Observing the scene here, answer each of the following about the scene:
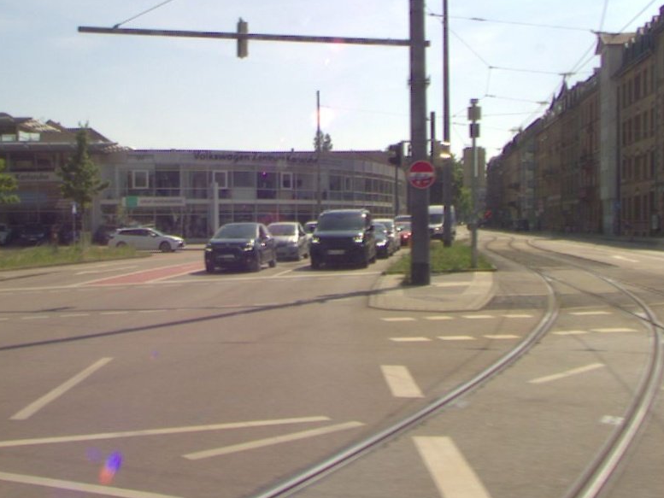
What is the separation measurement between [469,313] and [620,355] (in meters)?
4.10

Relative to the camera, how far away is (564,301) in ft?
54.4

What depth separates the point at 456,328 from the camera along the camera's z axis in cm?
1229

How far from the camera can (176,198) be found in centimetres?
6649

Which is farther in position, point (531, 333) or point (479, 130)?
point (479, 130)

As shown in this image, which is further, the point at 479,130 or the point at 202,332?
the point at 479,130

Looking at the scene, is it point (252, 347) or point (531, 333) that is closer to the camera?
point (252, 347)

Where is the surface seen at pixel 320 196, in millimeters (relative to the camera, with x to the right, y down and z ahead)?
(-1200, -4461, 73698)

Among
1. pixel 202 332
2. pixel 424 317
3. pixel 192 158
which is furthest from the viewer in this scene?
pixel 192 158

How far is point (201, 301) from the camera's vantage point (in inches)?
646

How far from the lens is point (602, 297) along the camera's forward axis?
17.6 m

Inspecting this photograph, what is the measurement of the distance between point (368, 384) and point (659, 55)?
67.7m

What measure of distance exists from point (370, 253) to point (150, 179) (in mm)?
42148

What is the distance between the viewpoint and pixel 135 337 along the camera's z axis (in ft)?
35.6

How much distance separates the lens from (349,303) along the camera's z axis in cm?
1530

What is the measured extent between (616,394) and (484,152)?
59.5ft

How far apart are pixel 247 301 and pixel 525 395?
29.8ft

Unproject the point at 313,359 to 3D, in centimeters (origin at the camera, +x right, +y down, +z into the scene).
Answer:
(-24, 116, 925)

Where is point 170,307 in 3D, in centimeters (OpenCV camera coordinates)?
(-298, 104, 1508)

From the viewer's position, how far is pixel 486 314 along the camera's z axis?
552 inches

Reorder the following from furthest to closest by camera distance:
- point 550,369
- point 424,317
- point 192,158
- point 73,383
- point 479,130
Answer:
point 192,158
point 479,130
point 424,317
point 550,369
point 73,383

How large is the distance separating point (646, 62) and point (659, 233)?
13.9m

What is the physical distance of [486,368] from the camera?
29.7ft
